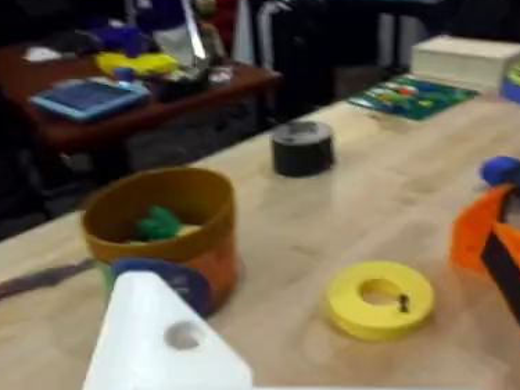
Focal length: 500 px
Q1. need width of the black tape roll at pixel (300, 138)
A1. roughly 8.0 centimetres

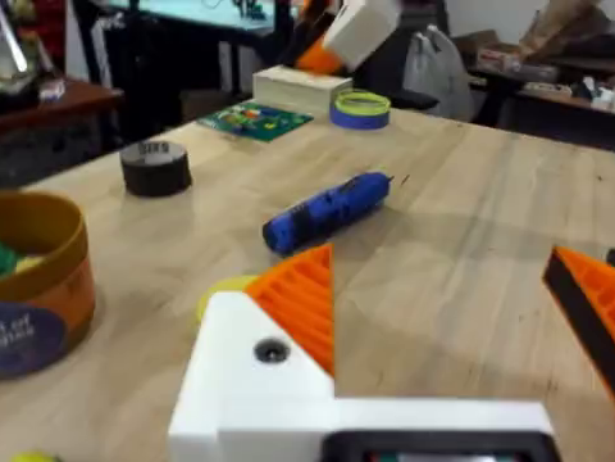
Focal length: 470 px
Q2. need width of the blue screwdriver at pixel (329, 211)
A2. roughly 4.8 centimetres

